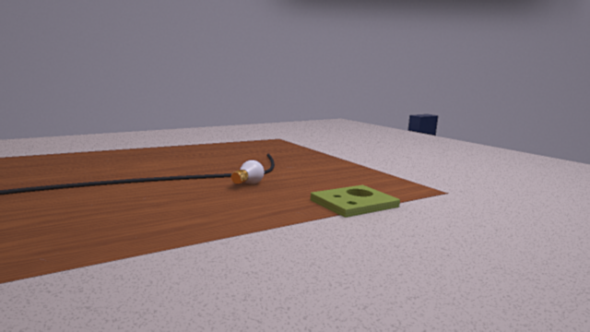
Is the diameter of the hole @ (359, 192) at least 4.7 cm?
No.
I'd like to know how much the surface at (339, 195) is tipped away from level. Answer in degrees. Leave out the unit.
2
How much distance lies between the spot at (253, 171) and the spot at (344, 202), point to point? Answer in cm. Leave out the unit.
11.4
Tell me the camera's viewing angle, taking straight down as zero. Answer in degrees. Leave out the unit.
76
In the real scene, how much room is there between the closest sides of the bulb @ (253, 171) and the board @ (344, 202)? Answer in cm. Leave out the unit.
6.9
